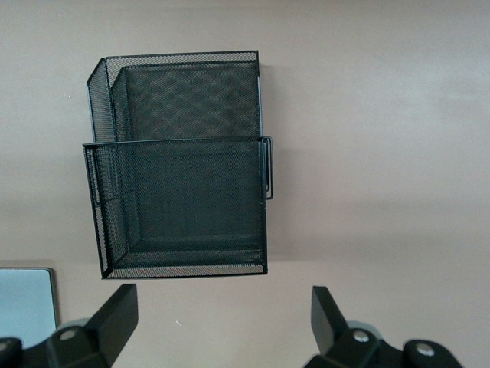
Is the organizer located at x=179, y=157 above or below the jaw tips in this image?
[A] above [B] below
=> [A] above
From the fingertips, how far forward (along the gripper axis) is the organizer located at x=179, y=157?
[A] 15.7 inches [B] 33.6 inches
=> [A] 15.7 inches
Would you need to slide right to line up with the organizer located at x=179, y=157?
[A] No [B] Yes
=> [A] No
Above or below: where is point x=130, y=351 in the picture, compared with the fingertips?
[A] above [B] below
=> [B] below
